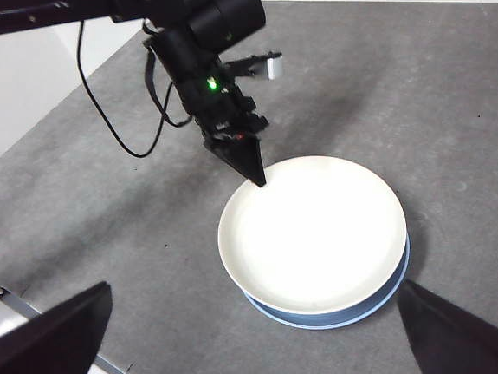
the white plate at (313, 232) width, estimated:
0.200 metres.
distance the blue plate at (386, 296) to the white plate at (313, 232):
0.108 metres.
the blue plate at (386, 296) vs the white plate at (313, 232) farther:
The white plate.
